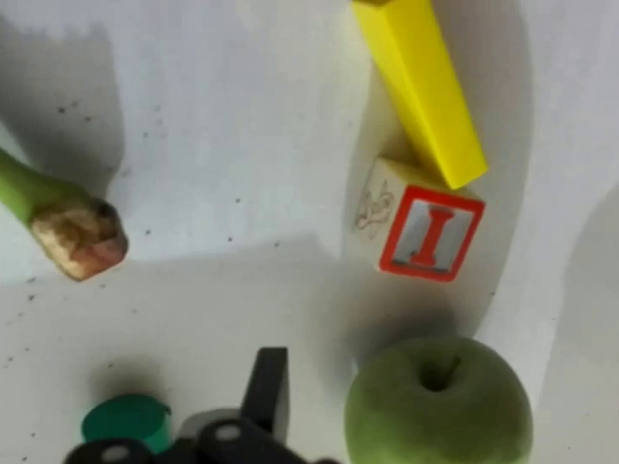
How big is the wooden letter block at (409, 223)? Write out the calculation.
Real size: about 4.1 cm
Edge pixels: (359, 203), (468, 248)
Size in the image = sqrt((468 - 359)^2 + (248 - 203)^2) = 118 px
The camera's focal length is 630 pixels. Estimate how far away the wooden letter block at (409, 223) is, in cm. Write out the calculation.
Distance from the camera = focal length * real size / size in the image = 630 * 4.1 / 118 = 21.9 cm
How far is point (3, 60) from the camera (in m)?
0.173
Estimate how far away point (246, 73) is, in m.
0.192
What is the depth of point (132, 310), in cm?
22.1
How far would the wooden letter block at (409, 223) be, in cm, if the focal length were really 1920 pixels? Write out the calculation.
Distance from the camera = focal length * real size / size in the image = 1920 * 4.1 / 118 = 66.7 cm
